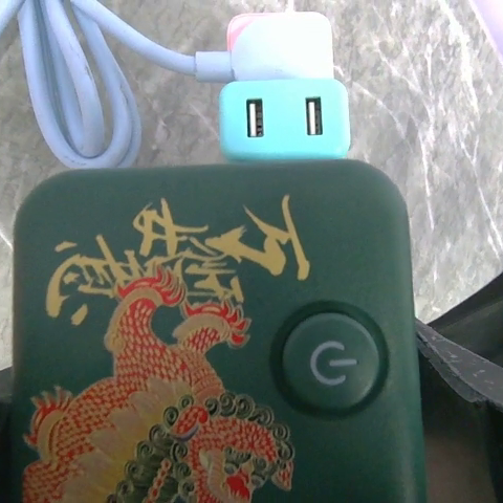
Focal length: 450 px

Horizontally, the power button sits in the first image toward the right.
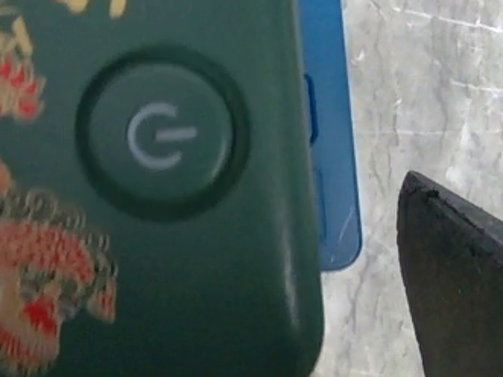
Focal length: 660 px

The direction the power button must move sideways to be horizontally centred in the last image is right.
